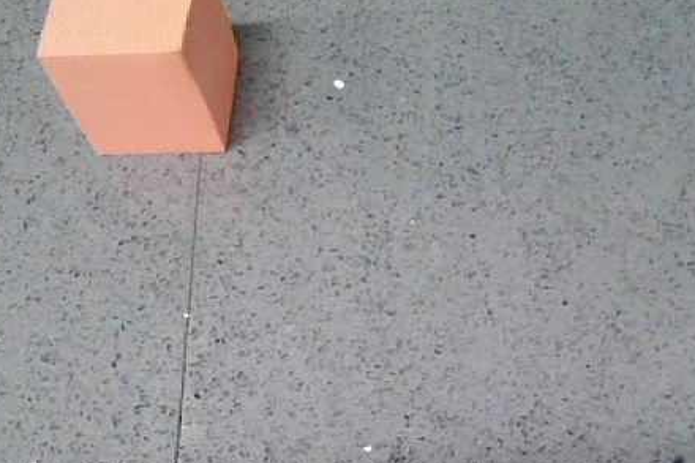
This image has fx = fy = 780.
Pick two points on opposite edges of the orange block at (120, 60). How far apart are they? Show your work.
Physical size ≈ 8.8 cm
Edge pixels: (41, 60), (237, 60)
Size in pixels = 237 - 41 = 196 px
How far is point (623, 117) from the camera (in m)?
0.351
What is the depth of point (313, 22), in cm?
38.8
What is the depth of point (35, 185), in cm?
35.5
